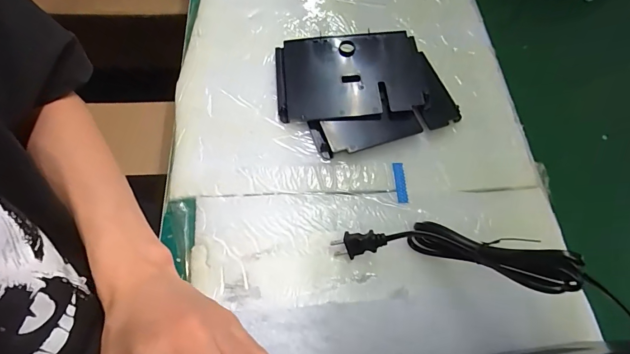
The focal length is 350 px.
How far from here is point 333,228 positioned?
0.375 metres

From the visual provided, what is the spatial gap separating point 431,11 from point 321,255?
386 mm

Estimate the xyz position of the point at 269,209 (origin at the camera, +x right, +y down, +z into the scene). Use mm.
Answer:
(-49, 36, 383)

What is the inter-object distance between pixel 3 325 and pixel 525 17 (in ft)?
2.832

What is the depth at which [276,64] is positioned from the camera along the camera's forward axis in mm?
470

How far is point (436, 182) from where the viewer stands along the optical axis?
0.403 m

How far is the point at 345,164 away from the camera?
40.8 centimetres

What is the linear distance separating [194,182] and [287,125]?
0.417 ft

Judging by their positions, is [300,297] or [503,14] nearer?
[300,297]

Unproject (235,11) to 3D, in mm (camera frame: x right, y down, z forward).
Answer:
(-120, -249, 532)

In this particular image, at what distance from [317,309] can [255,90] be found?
272 mm

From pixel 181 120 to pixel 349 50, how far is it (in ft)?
0.762

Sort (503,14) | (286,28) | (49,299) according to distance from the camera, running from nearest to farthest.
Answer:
(49,299), (286,28), (503,14)

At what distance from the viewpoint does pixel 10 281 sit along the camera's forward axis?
0.703 feet

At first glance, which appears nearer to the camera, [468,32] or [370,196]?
[370,196]

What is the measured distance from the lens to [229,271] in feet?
1.167

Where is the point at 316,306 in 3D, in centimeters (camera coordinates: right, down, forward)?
(0.2, 12.7, 34.4)

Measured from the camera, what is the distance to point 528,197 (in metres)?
0.397

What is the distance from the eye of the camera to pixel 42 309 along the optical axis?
24.0 cm

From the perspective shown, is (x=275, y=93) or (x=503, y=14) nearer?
(x=275, y=93)

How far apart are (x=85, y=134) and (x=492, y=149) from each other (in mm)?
434

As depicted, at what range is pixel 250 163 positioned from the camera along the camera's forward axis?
0.406 meters

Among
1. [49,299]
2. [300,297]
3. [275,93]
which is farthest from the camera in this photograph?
[275,93]
